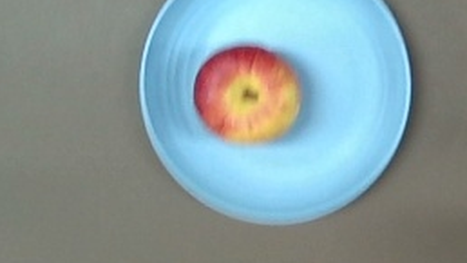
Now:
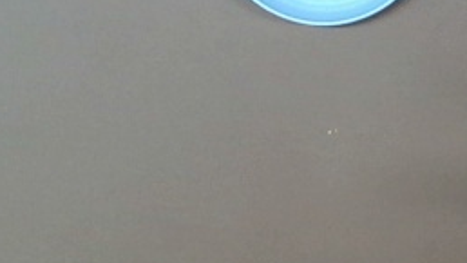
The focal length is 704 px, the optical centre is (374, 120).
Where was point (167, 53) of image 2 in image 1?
[97, 250]
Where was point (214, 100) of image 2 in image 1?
out of view
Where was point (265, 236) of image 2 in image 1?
out of view
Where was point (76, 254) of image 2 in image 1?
out of view
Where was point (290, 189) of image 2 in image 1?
out of view
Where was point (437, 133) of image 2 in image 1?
out of view
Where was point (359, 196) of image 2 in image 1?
out of view
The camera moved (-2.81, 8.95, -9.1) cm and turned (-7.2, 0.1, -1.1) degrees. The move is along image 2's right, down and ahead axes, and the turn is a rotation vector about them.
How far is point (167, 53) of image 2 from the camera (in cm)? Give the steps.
Match in image 1: (97, 250)
Lens distortion: small
With the camera's turn undone = (97, 250) rotated by (7.2, -0.1, 1.1) degrees = (98, 155)
Parallax in y = 155 - 53 = 102 px
Pixels from centre = 155 - 120 = 35 px
Depth = (focal length * move down - pixels from centre * move ahead) / parallax = (704 * 8.95 - 35 * (-9.1)) / 102 = (6300.8 - (-318.5)) / 102 = 6619.3 / 102 = 64.9 cm
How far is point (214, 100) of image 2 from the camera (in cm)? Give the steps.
Match in image 1: out of view, so can't triangulate
Depth by eye: about 65.9 cm
